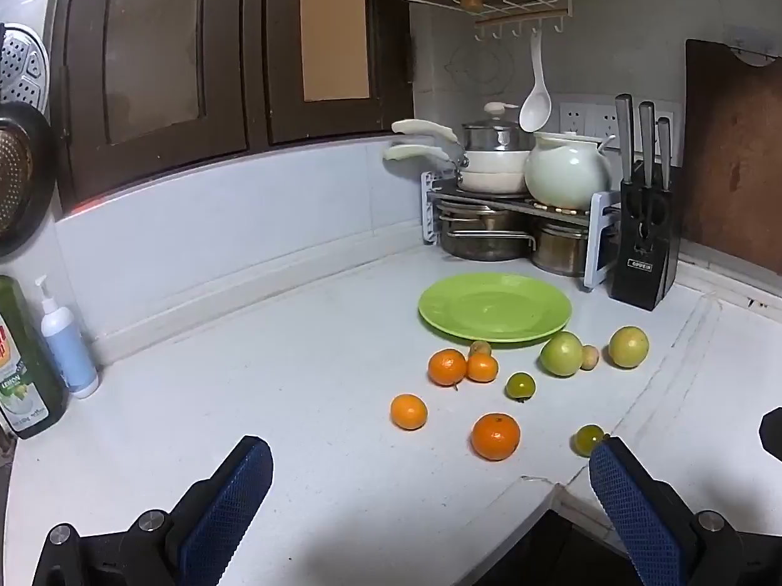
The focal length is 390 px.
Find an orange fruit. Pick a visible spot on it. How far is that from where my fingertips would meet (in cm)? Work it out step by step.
Where the fingertips would meet: at (430, 429), depth ~ 13.1 cm
Orange fruit: at (496, 431), depth ~ 31.1 cm
Ahead = object depth - fingertip depth = 31.1 - 13.1 = 18.0 cm
Right of the fingertips ~ 5.5 cm
Down from the fingertips ~ 5.0 cm
Total distance = sqrt(ahead**2 + right**2 + down**2) = sqrt(18.0**2 + 5.5**2 + 5.0**2) = 19.5 cm
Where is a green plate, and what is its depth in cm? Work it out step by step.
Position in the image: (496, 308)
Opposite edges: (419, 301), (571, 314)
Size in the image = sqrt((571 - 419)**2 + (314 - 301)**2) = 153 px
Real size ~ 21.9 cm
Depth = focal length * real size / size in the image = 390 * 21.9 / 153 = 55.8 cm
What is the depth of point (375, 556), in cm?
24.1
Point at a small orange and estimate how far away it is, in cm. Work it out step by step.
Position in the image: (447, 367)
Opposite edges: (428, 367), (467, 367)
Size in the image = 467 - 428 = 39 px
Real size ~ 4.1 cm
Depth = focal length * real size / size in the image = 390 * 4.1 / 39 = 41.0 cm
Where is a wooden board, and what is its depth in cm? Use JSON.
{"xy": [736, 135], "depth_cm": 43.8}
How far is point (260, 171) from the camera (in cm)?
57.1
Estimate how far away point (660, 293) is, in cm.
55.1
